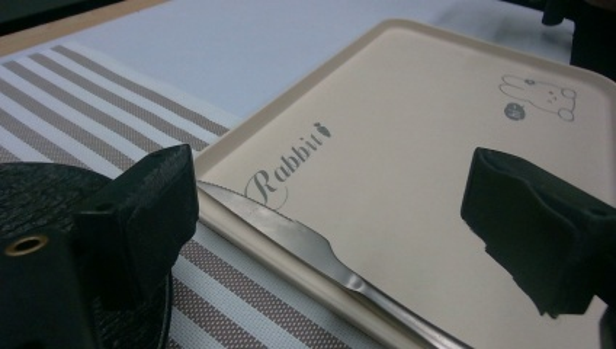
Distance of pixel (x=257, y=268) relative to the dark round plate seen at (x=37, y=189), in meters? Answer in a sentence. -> The Euclidean distance from the dark round plate seen at (x=37, y=189) to pixel (x=257, y=268) measures 0.135 meters.
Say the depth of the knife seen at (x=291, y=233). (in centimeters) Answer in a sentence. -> From where the picture was taken, the knife seen at (x=291, y=233) is about 18.7 centimeters away.
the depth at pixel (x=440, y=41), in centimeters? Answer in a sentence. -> From the viewpoint of this photo, pixel (x=440, y=41) is 39.6 centimeters away.
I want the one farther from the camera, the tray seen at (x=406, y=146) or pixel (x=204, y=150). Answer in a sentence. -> From the camera's viewpoint, the farther of the tray seen at (x=406, y=146) and pixel (x=204, y=150) is the tray seen at (x=406, y=146).
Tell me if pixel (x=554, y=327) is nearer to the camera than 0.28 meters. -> yes
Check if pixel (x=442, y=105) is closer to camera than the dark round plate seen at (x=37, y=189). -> no
